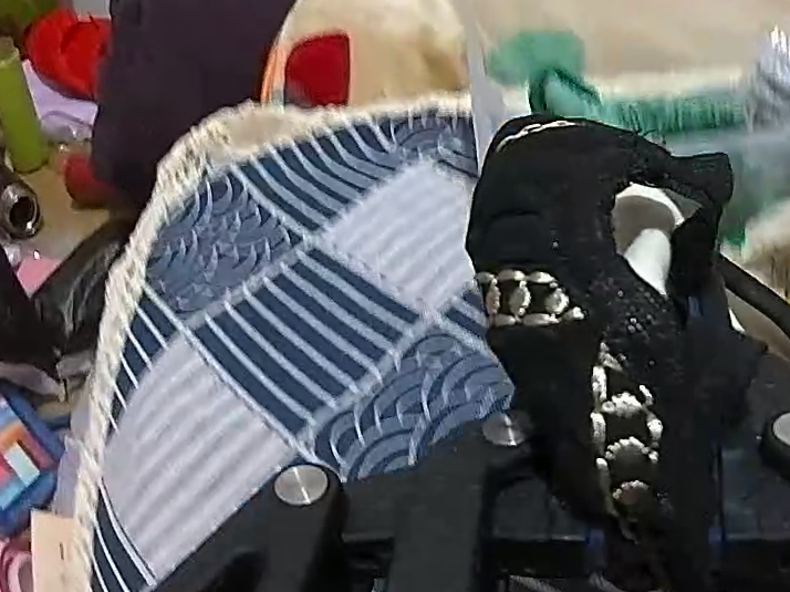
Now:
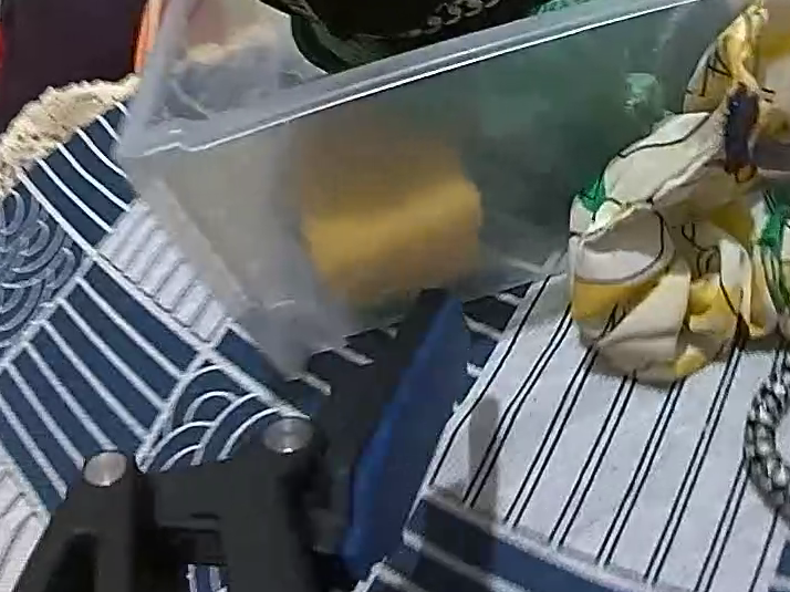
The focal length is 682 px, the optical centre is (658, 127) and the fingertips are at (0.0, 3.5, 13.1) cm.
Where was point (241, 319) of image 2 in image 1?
[465, 298]
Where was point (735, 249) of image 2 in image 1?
out of view
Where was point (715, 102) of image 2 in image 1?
out of view
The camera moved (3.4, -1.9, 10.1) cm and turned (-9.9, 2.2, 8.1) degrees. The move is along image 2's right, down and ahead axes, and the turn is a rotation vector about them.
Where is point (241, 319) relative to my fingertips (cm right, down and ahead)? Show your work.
In image 1: (465, 298)
Lens distortion: too large to triangulate
Estimated depth ≈ 12.5 cm
Right of the camera ≈ -9.1 cm
Down from the camera ≈ 4.2 cm
Offset = (right, down, depth) - fingertips = (-9.1, 4.2, 12.5) - (0.0, 3.5, 13.1) = (-9.1, 0.7, -0.6) cm
Would the fingertips close on that exact spot? no
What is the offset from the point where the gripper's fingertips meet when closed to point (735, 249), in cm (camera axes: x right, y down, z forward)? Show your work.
In image 1: out of view, so can't triangulate
Estimated depth ≈ 14.2 cm
Right of the camera = (x - centre x) · depth / focal length = (735 - 658) · 14.2 / 682 = 1.6 cm
Down from the camera = (y - centre y) · depth / focal length = (249 - 127) · 14.2 / 682 = 2.5 cm
Offset = (right, down, depth) - fingertips = (1.6, 2.5, 14.2) - (0.0, 3.5, 13.1) = (1.6, -1.0, 1.1) cm
Would the fingertips close on that exact spot? maybe
